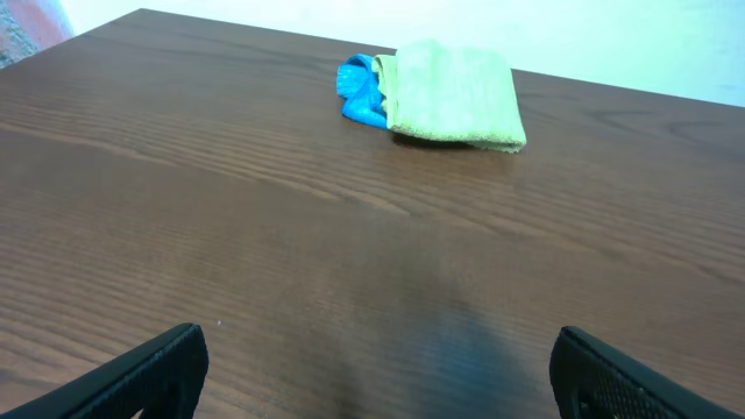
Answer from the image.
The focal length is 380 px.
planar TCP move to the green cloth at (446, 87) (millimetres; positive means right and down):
+71, -15
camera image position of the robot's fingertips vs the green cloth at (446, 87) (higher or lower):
lower
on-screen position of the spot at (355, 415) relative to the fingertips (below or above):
below
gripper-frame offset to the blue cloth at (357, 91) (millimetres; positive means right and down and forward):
-20, -5, +369
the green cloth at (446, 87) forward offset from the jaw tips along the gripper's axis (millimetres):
326
